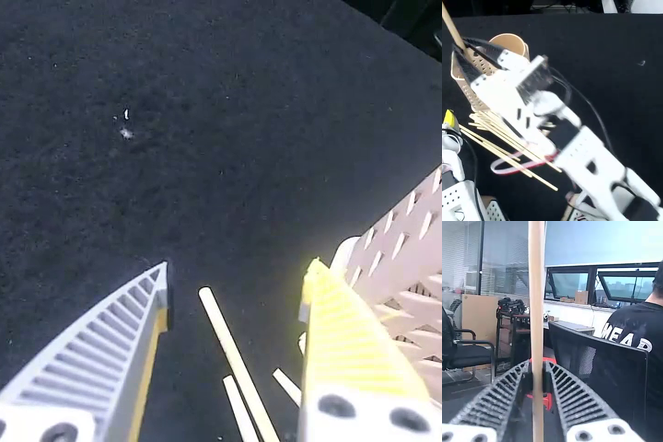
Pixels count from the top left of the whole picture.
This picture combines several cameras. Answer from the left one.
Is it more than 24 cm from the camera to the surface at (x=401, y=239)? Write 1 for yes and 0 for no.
0
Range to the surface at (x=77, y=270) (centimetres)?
18.5 cm
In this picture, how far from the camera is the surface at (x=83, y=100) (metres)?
0.233 m
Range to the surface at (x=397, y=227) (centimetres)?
17.8 cm
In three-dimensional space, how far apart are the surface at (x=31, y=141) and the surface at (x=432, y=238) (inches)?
7.3 in
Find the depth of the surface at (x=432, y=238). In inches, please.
5.5 in
